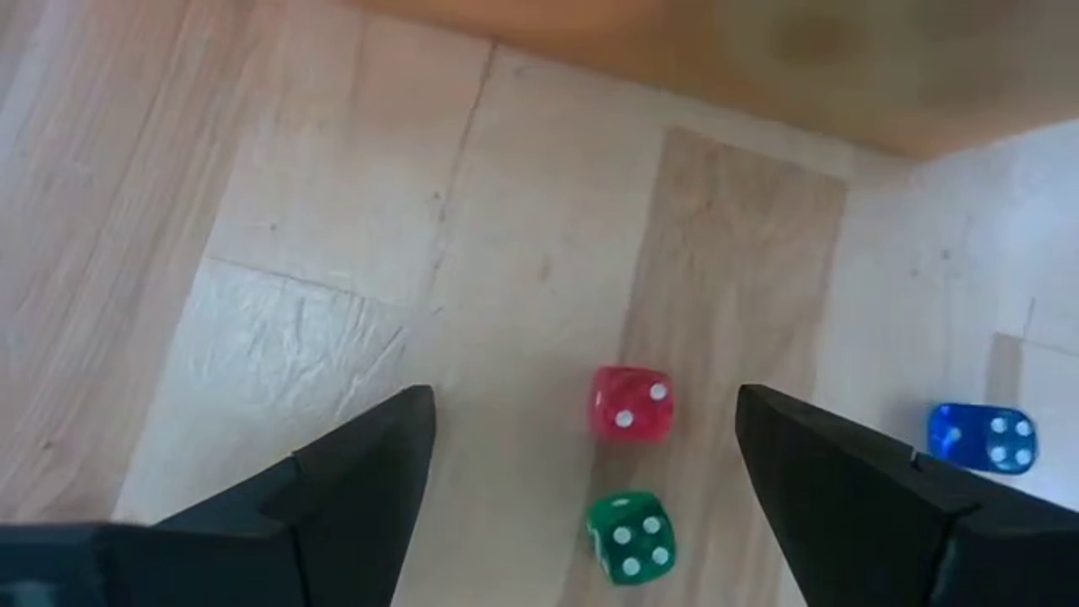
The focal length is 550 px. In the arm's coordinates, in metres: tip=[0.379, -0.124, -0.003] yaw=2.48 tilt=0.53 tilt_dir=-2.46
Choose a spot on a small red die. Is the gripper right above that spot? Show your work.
Small red die: pixel (631, 405)
Where the gripper would land: (593, 404)
Offset right in the picture ≈ 0.006 m
Offset up in the picture ≈ 0.001 m
Picture right, in the arm's axes = (cos(yaw), sin(yaw)) = (cos(2.48), sin(2.48)) = (-0.789, 0.614)
Picture up, in the arm's axes = (-sin(yaw), cos(yaw)) = (-0.614, -0.789)
Move = offset right × picture right + offset up × picture up = 0.006 × (-0.789, 0.614) + 0.001 × (-0.614, -0.789) = (-0.005, 0.003) m
Goal = tip + move = (0.379, -0.124) + (-0.005, 0.003) = (0.374, -0.121) m
Length of the move = √((-0.005)² + 0.003²) = 0.006 m
Lined up (within 0.02 m)? 0.006 < 0.02, so yes
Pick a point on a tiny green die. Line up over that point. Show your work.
Tiny green die: pixel (628, 521)
Where the gripper would land: (593, 404)
Offset right in the picture ≈ 0.005 m
Offset up in the picture ≈ -0.021 m
Picture right, in the arm's axes = (cos(yaw), sin(yaw)) = (cos(2.48), sin(2.48)) = (-0.789, 0.614)
Picture up, in the arm's axes = (-sin(yaw), cos(yaw)) = (-0.614, -0.789)
Move = offset right × picture right + offset up × picture up = 0.005 × (-0.789, 0.614) + (-0.021) × (-0.614, -0.789) = (0.009, 0.020) m
Goal = tip + move = (0.379, -0.124) + (0.009, 0.020) = (0.388, -0.104) m
Length of the move = √(0.009² + 0.020²) = 0.022 m
Lined up before moving (within 0.02 m)? 0.022 ≥ 0.02, so no
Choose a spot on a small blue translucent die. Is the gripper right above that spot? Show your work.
Small blue translucent die: pixel (983, 437)
Where the gripper would land: (593, 404)
Offset right in the picture ≈ 0.083 m
Offset up in the picture ≈ -0.007 m
Picture right, in the arm's axes = (cos(yaw), sin(yaw)) = (cos(2.48), sin(2.48)) = (-0.789, 0.614)
Picture up, in the arm's axes = (-sin(yaw), cos(yaw)) = (-0.614, -0.789)
Move = offset right × picture right + offset up × picture up = 0.083 × (-0.789, 0.614) + (-0.007) × (-0.614, -0.789) = (-0.061, 0.056) m
Goal = tip + move = (0.379, -0.124) + (-0.061, 0.056) = (0.318, -0.068) m
Length of the move = √((-0.061)² + 0.056²) = 0.083 m
Lined up (within 0.02 m)? 0.083 ≥ 0.02, so no
